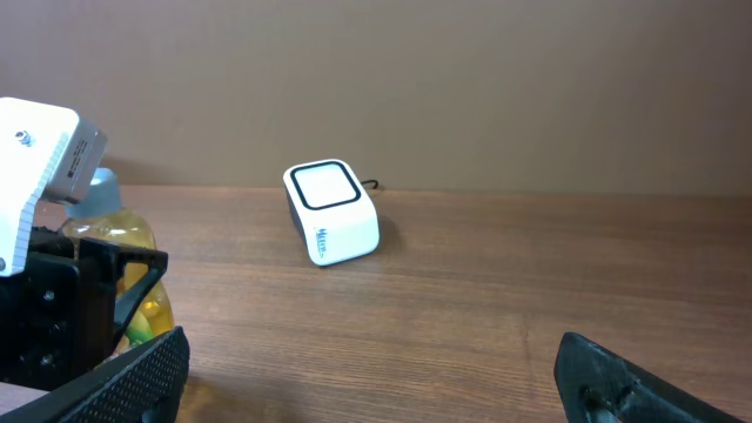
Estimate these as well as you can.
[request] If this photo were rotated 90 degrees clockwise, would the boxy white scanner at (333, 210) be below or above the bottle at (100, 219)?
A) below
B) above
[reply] A)
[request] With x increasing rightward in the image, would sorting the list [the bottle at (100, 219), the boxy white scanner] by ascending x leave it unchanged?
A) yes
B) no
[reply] A)
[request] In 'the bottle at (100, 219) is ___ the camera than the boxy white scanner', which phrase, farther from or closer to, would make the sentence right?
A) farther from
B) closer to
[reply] B)
